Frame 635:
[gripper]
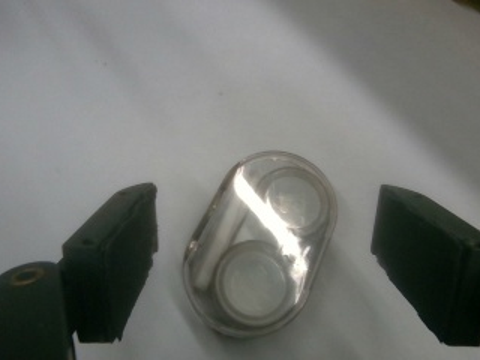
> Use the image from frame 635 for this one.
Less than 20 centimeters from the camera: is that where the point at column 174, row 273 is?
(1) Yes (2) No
1
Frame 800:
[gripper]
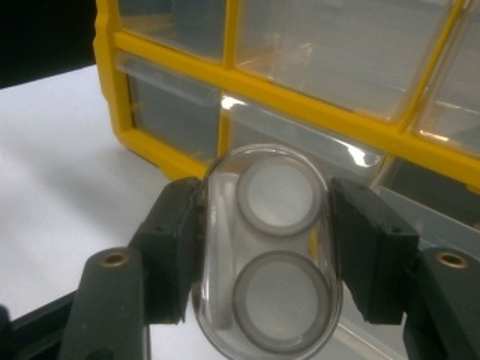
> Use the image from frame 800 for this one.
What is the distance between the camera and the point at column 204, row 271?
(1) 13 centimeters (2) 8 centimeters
2
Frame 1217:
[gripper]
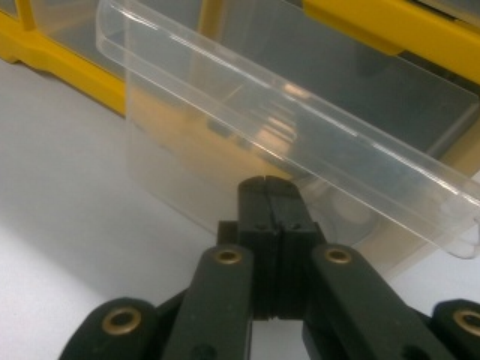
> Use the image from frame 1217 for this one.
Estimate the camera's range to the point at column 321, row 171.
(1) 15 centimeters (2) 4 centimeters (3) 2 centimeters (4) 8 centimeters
4
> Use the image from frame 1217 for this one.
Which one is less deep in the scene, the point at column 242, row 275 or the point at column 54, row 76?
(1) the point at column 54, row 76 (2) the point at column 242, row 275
2
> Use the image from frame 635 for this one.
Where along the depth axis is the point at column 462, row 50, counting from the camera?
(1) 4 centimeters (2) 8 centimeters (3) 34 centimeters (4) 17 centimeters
4
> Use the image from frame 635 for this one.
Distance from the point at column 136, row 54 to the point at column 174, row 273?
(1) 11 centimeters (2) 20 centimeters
1
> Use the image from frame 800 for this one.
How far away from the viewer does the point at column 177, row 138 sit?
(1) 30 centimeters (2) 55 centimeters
1
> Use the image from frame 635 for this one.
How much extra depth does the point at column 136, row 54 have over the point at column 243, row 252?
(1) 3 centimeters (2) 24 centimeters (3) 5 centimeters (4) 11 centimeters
3
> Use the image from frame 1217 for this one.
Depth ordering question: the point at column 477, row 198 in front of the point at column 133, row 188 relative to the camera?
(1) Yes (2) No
1
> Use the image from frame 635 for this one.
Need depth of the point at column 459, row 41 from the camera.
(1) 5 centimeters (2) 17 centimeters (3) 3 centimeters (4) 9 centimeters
2
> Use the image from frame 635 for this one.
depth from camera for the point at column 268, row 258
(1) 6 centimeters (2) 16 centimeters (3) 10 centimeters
3
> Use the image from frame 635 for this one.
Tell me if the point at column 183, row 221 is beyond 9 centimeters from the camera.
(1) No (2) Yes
2
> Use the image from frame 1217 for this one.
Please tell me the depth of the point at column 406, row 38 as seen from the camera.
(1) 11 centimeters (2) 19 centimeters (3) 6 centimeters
1
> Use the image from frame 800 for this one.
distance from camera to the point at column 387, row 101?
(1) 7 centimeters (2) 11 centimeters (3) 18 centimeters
3
